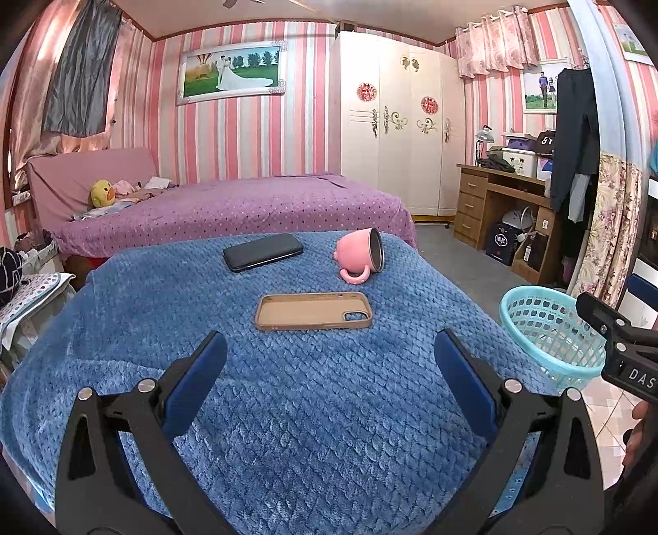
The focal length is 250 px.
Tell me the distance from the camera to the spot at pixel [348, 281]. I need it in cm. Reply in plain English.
Looking through the camera, the spot at pixel [348, 281] is about 41.6 centimetres away.
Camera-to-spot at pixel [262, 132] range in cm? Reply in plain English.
The camera is separated from the spot at pixel [262, 132] by 267.6 centimetres.
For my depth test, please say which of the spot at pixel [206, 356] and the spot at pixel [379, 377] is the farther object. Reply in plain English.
Between the spot at pixel [206, 356] and the spot at pixel [379, 377], the greater distance from the camera belongs to the spot at pixel [379, 377].
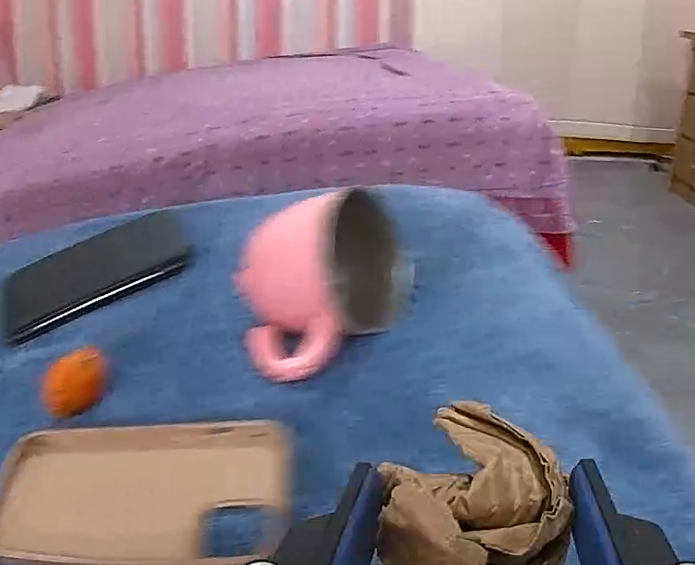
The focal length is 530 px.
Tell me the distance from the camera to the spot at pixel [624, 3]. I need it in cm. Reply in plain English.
Looking through the camera, the spot at pixel [624, 3] is about 212.3 centimetres away.
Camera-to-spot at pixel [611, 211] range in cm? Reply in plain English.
The camera is separated from the spot at pixel [611, 211] by 181.1 centimetres.
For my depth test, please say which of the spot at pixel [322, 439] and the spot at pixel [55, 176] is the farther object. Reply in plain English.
Between the spot at pixel [322, 439] and the spot at pixel [55, 176], the greater distance from the camera belongs to the spot at pixel [55, 176].
